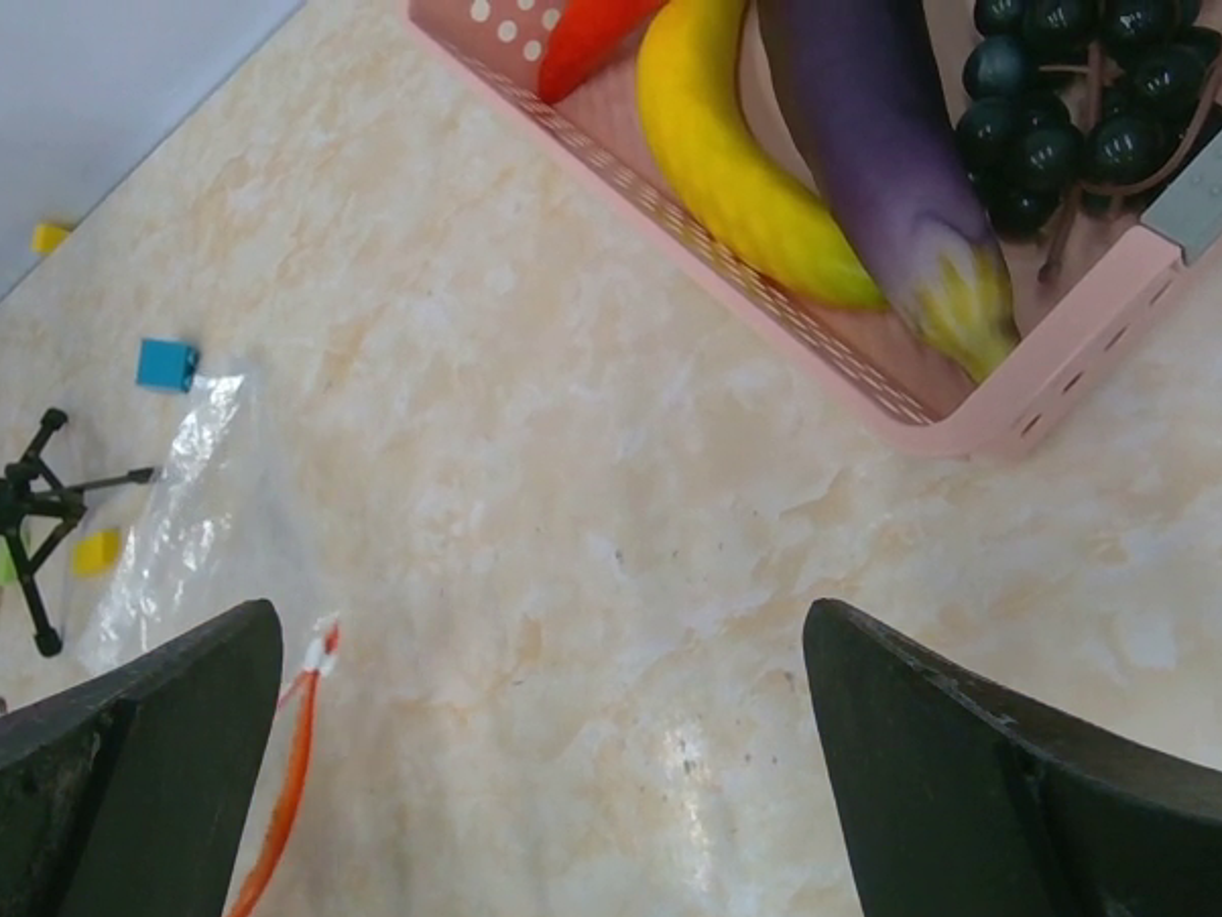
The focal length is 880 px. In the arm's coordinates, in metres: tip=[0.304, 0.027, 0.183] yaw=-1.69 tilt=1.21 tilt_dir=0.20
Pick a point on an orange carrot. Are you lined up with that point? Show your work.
Orange carrot: at (592, 41)
Spot straight below the gripper: (892, 654)
Error right in the picture ~ -0.087 m
Error up in the picture ~ 0.243 m
Picture right, in the arm's axes = (cos(yaw), sin(yaw)) = (cos(-1.69), sin(-1.69)) = (-0.119, -0.993)
Picture up, in the arm's axes = (-sin(yaw), cos(yaw)) = (0.993, -0.119)
Move = error right * picture right + error up * picture up = -0.087 * (-0.119, -0.993) + 0.243 * (0.993, -0.119) = (0.252, 0.057) m
Goal = tip + move = (0.304, 0.027) + (0.252, 0.057) = (0.556, 0.084) m
Distance to move = sqrt(0.252**2 + 0.057**2) = 0.258 m
Lined up (within 0.02 m)? 0.258 >= 0.02, so no
